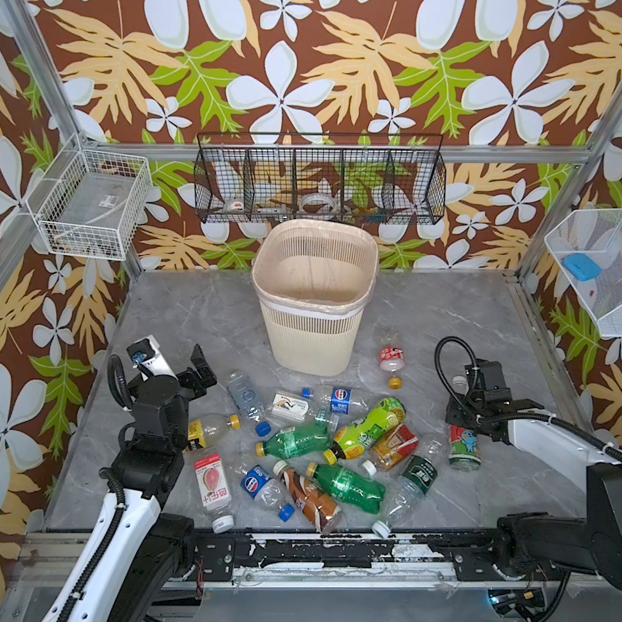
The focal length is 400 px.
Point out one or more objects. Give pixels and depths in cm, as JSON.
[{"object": "black base rail", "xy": [242, 558], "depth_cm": 76.4}]
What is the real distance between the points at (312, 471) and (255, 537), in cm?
16.4
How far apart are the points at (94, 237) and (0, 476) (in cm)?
45.8
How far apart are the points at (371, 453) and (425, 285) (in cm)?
55.5
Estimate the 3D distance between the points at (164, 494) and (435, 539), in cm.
53.3
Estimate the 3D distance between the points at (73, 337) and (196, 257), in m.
0.418
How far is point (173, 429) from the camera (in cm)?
58.2
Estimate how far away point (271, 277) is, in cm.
93.8
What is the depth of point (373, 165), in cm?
95.3
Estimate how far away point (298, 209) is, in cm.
96.9
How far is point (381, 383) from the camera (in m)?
0.987
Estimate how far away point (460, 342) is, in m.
0.743
